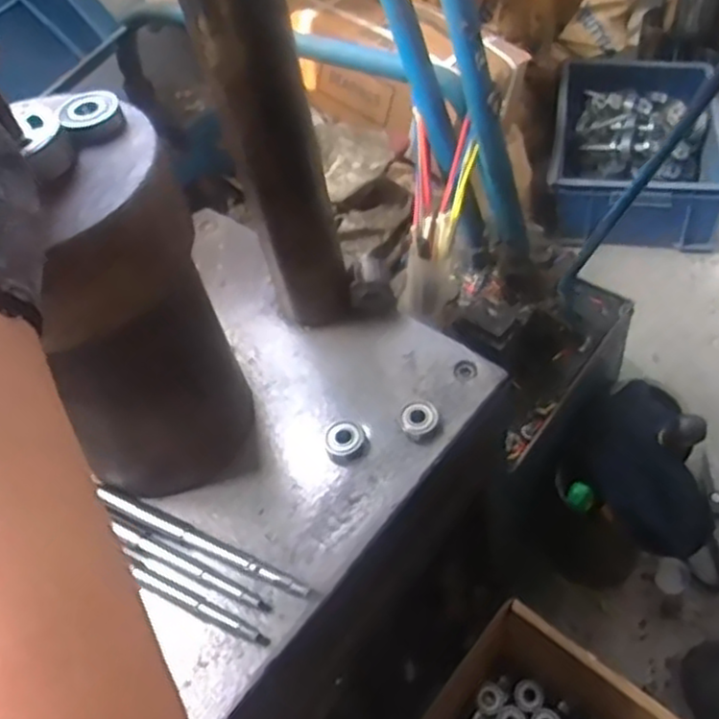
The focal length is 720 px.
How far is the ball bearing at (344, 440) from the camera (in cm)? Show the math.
Edges: (324, 442), (369, 442)
True size ≈ 3.5 cm
Size in the image = 369 - 324 = 45 px
Distance from the camera = focal length * true size / size in the image = 720 * 3.5 / 45 = 56.0 cm
